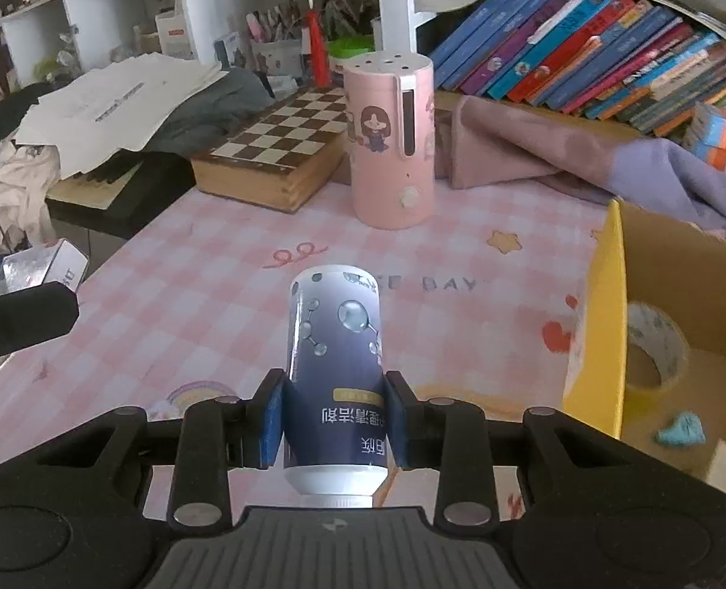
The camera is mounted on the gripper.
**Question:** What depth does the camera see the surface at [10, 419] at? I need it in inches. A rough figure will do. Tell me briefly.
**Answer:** The surface at [10, 419] has a depth from the camera of 12 inches.

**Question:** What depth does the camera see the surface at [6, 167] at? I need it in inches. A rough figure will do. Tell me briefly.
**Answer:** The surface at [6, 167] has a depth from the camera of 22 inches.

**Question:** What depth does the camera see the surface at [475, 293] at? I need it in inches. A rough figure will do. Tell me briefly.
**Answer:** The surface at [475, 293] has a depth from the camera of 15 inches.

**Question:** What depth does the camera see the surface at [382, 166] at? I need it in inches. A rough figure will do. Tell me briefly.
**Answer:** The surface at [382, 166] has a depth from the camera of 16 inches.

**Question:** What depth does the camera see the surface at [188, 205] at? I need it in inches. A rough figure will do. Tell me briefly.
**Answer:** The surface at [188, 205] has a depth from the camera of 20 inches.

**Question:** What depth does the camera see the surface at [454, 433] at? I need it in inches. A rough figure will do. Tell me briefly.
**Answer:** The surface at [454, 433] has a depth from the camera of 3 inches.

